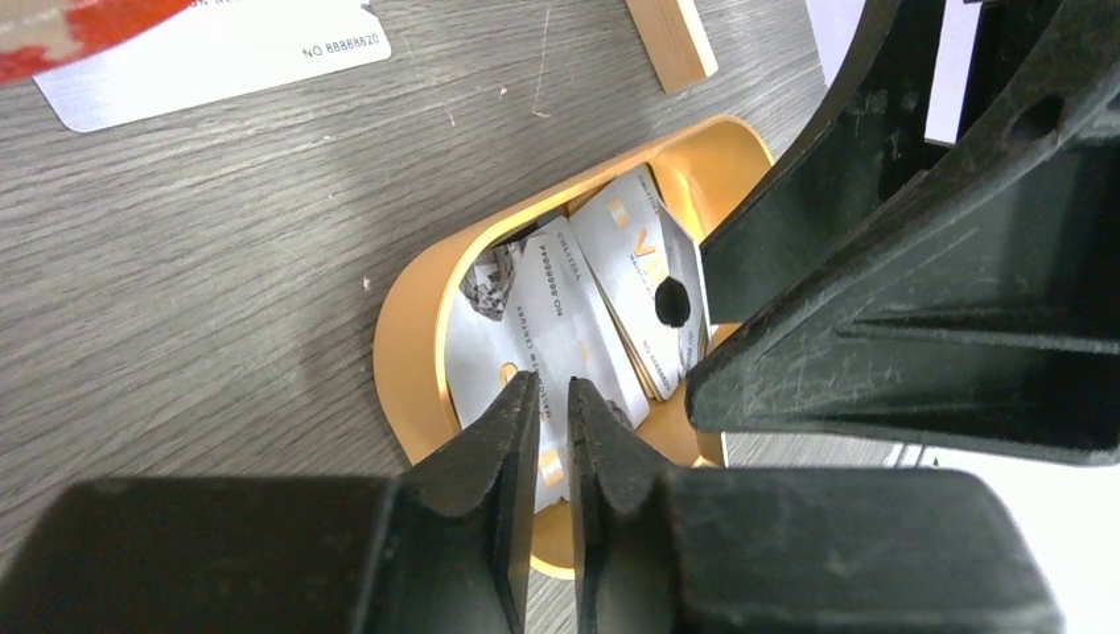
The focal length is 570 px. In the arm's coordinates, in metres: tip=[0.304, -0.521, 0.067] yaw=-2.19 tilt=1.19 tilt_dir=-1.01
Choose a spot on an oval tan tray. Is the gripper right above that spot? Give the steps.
Oval tan tray: pixel (709, 161)
Going straight down, the gripper lands at: (550, 389)
Error right in the picture ≈ 0.107 m
Error up in the picture ≈ 0.102 m
Picture right, in the arm's axes = (cos(yaw), sin(yaw)) = (cos(-2.19), sin(-2.19)) = (-0.580, -0.814)
Picture up, in the arm's axes = (-sin(yaw), cos(yaw)) = (0.814, -0.580)
Move = error right × picture right + error up × picture up = 0.107 × (-0.580, -0.814) + 0.102 × (0.814, -0.580) = (0.021, -0.146) m
Target = tip + move = (0.304, -0.521) + (0.021, -0.146) = (0.325, -0.667) m
Length of the move = √(0.021² + (-0.146)²) = 0.148 m
Lined up (within 0.02 m)? 0.148 ≥ 0.02, so no
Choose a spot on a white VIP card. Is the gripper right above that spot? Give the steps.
White VIP card: pixel (239, 46)
Going straight down, the gripper lands at: (550, 389)
Error right in the picture ≈ -0.071 m
Error up in the picture ≈ 0.084 m
Picture right, in the arm's axes = (cos(yaw), sin(yaw)) = (cos(-2.19), sin(-2.19)) = (-0.580, -0.814)
Picture up, in the arm's axes = (-sin(yaw), cos(yaw)) = (0.814, -0.580)
Move = error right × picture right + error up × picture up = -0.071 × (-0.580, -0.814) + 0.084 × (0.814, -0.580) = (0.110, 0.009) m
Target = tip + move = (0.304, -0.521) + (0.110, 0.009) = (0.414, -0.512) m
Length of the move = √(0.110² + 0.009²) = 0.110 m
Lined up (within 0.02 m)? 0.110 ≥ 0.02, so no
